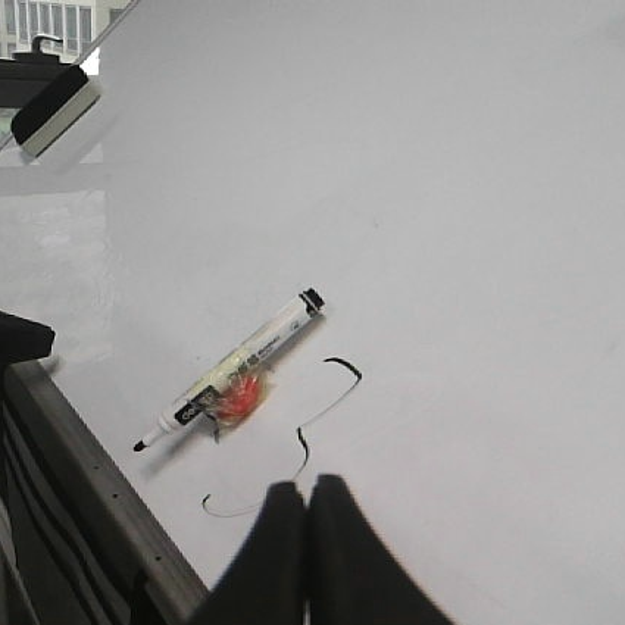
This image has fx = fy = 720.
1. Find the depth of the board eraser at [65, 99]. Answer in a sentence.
The distance between the camera and the board eraser at [65, 99] comes out to 811 millimetres.
